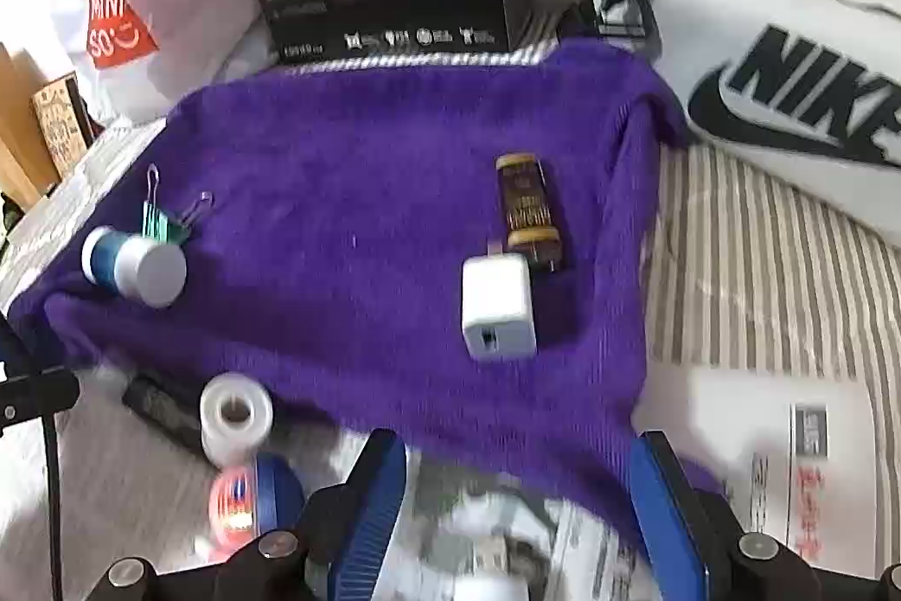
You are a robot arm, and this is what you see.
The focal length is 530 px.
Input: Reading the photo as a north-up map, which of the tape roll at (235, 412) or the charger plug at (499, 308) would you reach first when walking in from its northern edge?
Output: the charger plug
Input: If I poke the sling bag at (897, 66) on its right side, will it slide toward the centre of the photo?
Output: yes
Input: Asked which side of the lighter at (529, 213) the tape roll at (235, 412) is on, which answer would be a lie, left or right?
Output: right
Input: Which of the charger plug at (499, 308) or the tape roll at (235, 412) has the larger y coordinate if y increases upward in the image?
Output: the charger plug
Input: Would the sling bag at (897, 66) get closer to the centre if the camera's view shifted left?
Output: no
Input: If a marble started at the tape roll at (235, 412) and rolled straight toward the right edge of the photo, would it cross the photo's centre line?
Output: yes
